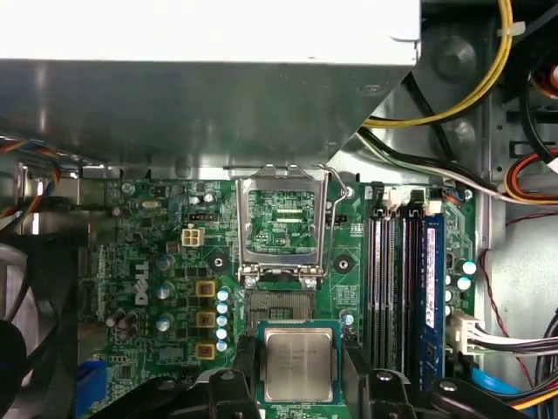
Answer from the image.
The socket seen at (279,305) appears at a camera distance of 8 in.
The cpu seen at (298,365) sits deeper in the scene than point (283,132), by 1 in.
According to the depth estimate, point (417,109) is 9 in from the camera.
